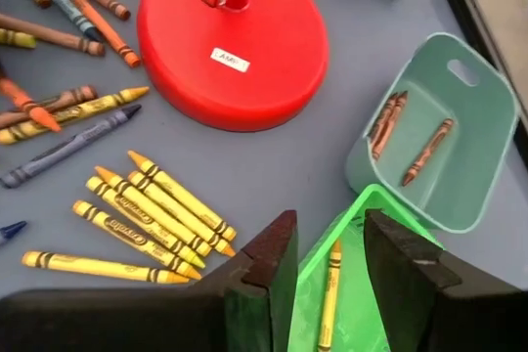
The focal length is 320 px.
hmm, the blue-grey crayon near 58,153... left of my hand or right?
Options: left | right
left

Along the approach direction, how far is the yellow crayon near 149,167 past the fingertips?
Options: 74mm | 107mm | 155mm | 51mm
107mm

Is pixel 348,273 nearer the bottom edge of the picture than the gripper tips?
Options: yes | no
yes

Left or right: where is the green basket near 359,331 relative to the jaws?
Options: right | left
right

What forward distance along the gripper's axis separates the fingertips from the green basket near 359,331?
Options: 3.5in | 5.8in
3.5in

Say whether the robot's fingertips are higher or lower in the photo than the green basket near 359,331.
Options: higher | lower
higher

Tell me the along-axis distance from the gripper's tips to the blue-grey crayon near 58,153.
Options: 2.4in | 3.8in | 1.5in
3.8in

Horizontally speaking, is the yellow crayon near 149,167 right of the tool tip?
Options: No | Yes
No

